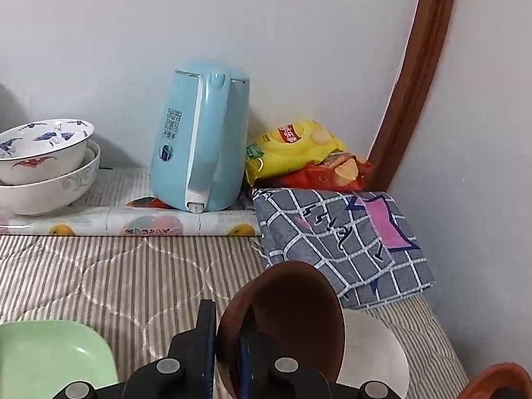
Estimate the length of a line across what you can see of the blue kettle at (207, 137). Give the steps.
Actual span: about 12.7 cm
Edge pixels: (158, 129), (246, 144)
Span in the image = sqrt((246 - 158)^2 + (144 - 129)^2) = 89 px
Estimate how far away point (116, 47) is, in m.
0.378
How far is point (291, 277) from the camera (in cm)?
12.3
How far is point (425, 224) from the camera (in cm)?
51.3
